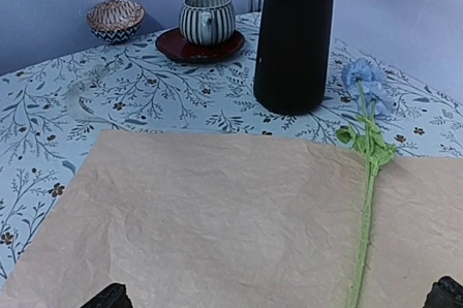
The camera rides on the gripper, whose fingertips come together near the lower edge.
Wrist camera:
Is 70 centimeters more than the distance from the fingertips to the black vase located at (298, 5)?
yes
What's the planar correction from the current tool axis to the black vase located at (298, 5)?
2.6 centimeters right and 4.7 centimeters up
